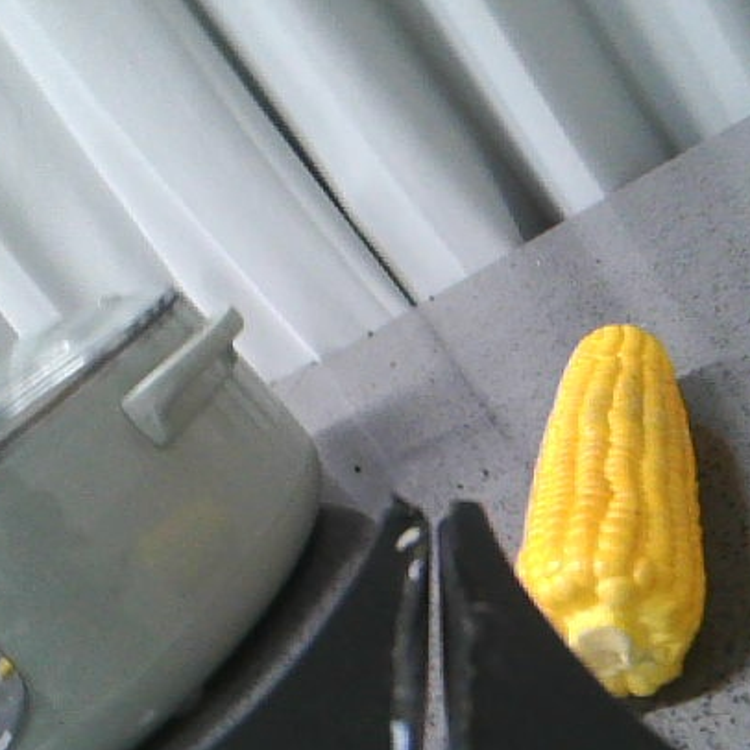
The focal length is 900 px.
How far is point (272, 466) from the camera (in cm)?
42.0
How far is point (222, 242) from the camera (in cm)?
75.9
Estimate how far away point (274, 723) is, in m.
0.07
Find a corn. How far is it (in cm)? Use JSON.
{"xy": [610, 560], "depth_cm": 22.0}
